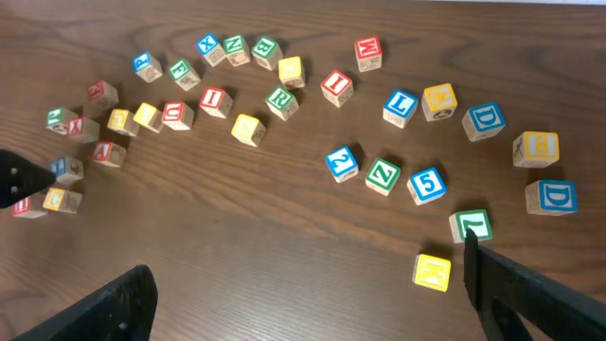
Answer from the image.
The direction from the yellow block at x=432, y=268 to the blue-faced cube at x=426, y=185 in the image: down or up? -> up
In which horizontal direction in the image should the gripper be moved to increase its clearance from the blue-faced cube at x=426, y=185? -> left
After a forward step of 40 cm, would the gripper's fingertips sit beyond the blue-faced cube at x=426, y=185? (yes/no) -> Yes.
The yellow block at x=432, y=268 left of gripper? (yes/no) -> No.
